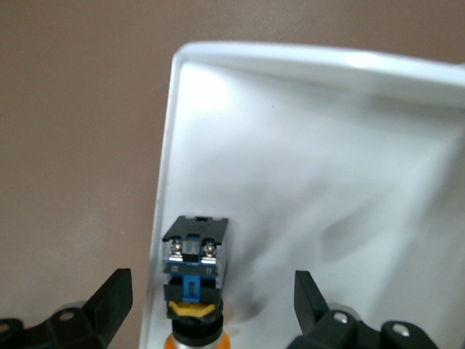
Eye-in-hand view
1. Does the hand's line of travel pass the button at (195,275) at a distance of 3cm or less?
Yes
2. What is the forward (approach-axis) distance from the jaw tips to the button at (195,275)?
Roughly 0.7cm
